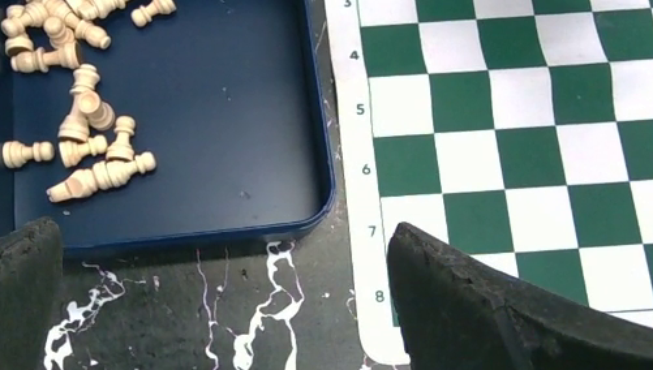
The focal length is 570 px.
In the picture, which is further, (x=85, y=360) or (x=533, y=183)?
(x=533, y=183)

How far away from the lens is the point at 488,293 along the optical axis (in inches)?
3.97

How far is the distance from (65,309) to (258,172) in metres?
0.138

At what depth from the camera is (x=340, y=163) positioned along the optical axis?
34.5 cm

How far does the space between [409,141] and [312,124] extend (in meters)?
0.060

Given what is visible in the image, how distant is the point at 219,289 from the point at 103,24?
0.602 ft

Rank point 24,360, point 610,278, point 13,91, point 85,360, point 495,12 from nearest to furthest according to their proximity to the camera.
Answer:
point 24,360, point 85,360, point 13,91, point 610,278, point 495,12

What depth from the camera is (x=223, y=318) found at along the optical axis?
1.046 ft

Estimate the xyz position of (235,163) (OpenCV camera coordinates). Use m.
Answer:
(-0.055, -0.013, 0.334)

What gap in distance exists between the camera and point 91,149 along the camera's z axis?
1.033 feet

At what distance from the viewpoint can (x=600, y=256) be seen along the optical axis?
353mm

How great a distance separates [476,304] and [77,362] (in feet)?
0.895

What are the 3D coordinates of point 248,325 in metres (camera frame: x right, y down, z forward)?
(-0.045, 0.079, 0.320)

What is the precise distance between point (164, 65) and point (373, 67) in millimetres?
130

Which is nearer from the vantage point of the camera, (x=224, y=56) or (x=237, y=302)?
(x=237, y=302)

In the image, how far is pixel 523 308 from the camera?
0.095m

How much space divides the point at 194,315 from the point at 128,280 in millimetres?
44

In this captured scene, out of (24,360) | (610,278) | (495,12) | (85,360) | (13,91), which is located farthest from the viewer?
(495,12)

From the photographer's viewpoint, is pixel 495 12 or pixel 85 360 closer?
pixel 85 360

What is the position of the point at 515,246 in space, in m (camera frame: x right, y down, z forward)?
(0.107, 0.035, 0.347)

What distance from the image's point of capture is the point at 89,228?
0.316 metres

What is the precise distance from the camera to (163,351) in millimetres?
311

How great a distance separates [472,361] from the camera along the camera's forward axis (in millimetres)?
104
